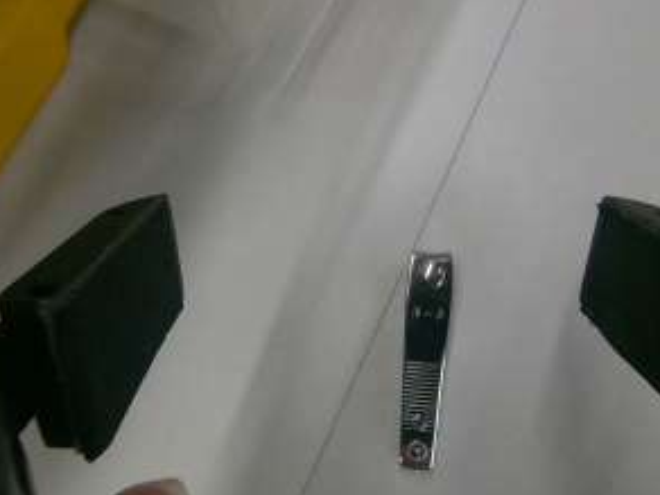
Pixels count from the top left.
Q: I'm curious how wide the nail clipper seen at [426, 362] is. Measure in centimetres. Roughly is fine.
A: Roughly 1 cm.
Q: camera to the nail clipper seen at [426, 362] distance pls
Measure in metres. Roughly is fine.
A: Roughly 0.13 m.
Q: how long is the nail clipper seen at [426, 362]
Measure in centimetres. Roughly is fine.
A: Roughly 6 cm.
